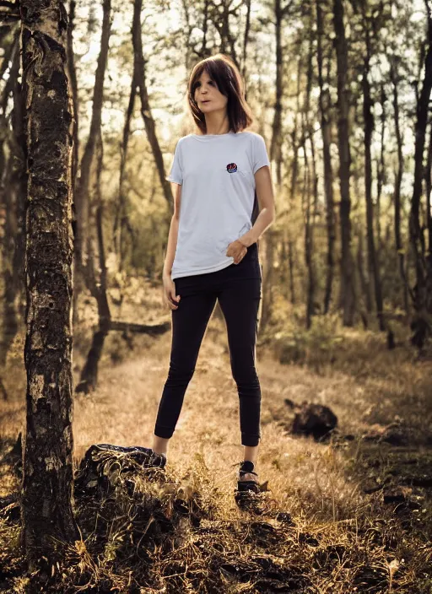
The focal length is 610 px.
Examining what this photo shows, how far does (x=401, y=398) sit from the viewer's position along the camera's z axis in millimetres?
7492

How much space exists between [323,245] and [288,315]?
16834 millimetres

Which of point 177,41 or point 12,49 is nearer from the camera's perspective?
point 12,49

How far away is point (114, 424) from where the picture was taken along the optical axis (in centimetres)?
527

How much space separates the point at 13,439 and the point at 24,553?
217 cm

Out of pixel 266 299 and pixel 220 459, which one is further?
pixel 266 299

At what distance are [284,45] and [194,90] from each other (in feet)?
40.9

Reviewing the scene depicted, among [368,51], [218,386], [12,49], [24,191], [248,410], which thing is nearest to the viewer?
[248,410]

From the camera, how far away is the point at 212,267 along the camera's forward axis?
3.29 m

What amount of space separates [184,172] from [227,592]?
7.11 ft

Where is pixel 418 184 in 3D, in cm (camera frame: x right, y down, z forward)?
(327, -182, 980)

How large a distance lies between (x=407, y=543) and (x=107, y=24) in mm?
6729

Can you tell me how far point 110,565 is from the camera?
2684 millimetres

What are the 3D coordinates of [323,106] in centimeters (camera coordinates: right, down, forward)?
(278, -491, 1563)

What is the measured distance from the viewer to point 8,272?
893cm

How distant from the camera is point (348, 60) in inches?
556

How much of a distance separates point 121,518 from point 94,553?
0.21 meters

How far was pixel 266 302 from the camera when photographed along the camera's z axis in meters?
12.9

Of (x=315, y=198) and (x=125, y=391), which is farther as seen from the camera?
(x=315, y=198)

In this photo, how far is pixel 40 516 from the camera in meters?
2.76

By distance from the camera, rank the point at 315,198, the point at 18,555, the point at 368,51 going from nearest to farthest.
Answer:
the point at 18,555 < the point at 368,51 < the point at 315,198

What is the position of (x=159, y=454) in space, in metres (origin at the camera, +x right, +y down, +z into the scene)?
(-0.32, 0.89, 3.42)

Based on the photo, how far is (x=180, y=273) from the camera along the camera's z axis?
3.38 meters
